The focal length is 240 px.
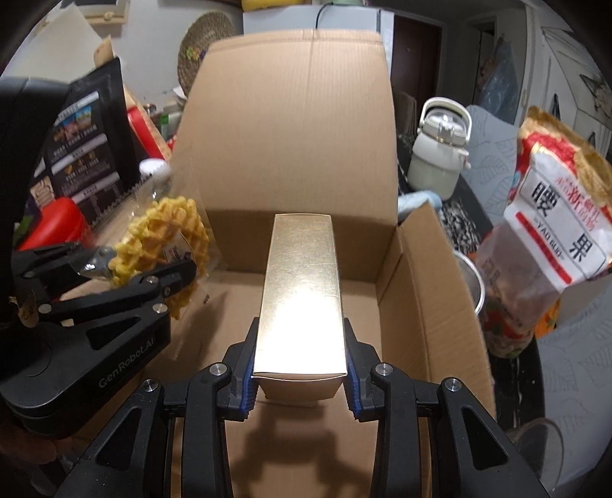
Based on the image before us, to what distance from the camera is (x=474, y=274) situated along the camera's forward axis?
0.633 ft

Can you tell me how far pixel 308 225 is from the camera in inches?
5.31

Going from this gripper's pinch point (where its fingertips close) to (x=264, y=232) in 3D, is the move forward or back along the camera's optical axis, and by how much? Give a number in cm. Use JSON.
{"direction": "forward", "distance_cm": 8.8}

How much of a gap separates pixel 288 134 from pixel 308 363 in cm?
19.3

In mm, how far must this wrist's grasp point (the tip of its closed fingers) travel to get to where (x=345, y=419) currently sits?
106

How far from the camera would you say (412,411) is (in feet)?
0.18

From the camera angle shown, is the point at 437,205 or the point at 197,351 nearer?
the point at 197,351

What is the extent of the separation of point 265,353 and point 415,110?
34.78 inches

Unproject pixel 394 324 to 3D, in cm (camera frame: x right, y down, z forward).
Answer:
(7.8, 5.3, 18.3)

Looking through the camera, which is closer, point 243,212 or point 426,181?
point 243,212

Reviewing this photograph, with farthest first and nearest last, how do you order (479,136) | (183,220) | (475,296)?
(479,136) → (475,296) → (183,220)

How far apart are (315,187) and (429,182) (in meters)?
0.27

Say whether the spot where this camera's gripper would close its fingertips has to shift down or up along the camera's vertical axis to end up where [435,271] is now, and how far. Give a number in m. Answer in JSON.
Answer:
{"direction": "up", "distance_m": 0.030}

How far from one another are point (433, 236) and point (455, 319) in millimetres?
63

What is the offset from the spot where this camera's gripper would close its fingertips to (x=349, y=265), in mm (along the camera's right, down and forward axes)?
(48, -33, 109)

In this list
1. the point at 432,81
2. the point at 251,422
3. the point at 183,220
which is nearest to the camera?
the point at 183,220

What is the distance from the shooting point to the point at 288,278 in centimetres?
11.2

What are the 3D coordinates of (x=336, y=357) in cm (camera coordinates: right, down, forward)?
(1.3, 3.7, 8.4)

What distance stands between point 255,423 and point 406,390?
5.98 inches

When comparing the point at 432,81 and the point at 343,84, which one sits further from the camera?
the point at 432,81

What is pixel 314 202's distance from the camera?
19.8 cm

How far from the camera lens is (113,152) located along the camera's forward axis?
0.17m

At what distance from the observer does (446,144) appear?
0.29 metres

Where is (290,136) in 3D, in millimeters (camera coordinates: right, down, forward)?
(-10, -115, 195)

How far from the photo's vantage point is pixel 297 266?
4.56 inches

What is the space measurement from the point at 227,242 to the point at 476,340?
223mm

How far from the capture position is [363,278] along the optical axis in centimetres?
25.1
